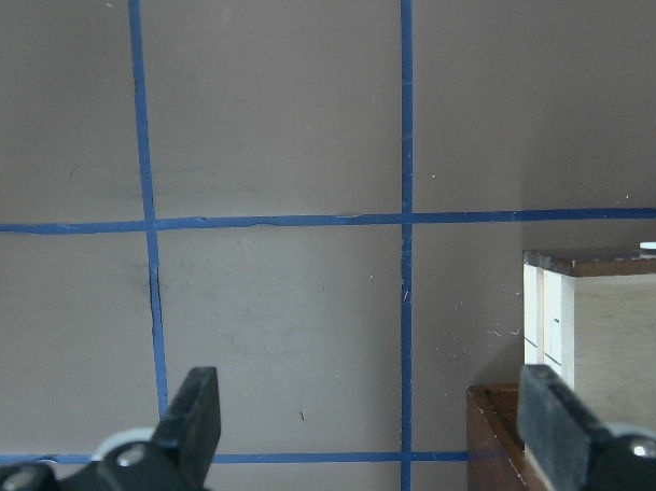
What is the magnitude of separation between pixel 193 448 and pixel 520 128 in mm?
419

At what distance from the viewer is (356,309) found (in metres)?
0.48

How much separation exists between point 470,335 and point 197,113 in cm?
32.6

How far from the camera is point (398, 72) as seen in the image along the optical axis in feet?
1.47

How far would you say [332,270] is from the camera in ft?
1.55

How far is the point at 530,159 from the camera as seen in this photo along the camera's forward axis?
0.45 m

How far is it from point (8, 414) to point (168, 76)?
0.37m

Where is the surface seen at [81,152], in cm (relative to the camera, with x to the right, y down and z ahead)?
(-22.6, -8.5, 46.4)

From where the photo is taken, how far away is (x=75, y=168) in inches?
18.36

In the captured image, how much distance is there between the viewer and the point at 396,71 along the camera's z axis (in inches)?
17.58

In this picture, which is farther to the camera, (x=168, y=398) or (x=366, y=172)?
(x=168, y=398)

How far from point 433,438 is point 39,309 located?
1.320ft

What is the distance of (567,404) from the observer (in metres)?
0.12

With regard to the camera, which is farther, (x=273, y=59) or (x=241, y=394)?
(x=241, y=394)

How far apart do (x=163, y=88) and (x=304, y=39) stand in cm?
13.4

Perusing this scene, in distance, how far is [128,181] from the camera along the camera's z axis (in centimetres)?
46.6

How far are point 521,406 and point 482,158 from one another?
0.35 meters

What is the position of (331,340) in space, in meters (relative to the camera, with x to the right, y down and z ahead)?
(0.003, 0.091, 0.482)

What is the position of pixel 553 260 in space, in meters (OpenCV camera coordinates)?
(0.137, 0.009, 0.306)

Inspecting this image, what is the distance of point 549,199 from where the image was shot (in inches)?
18.05
